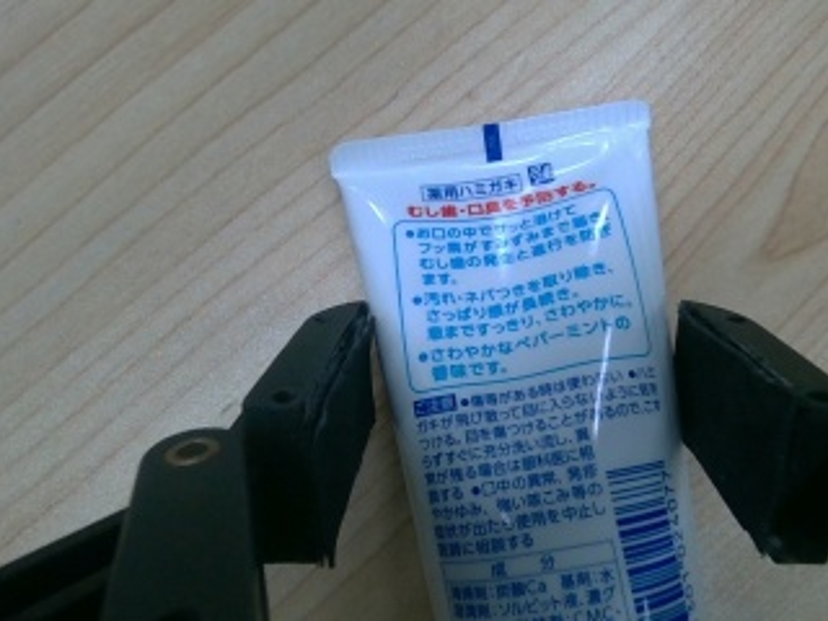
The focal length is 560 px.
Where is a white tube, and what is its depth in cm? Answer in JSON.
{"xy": [521, 376], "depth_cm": 8.4}
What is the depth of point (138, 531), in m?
0.054
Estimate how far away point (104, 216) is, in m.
0.113
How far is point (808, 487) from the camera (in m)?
0.069
